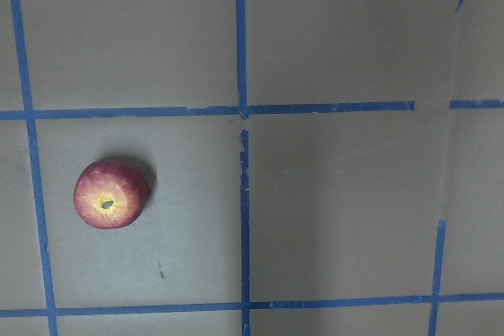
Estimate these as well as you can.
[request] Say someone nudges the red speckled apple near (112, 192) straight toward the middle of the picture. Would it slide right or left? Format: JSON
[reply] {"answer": "right"}
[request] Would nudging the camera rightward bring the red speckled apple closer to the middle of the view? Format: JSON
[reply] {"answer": "no"}
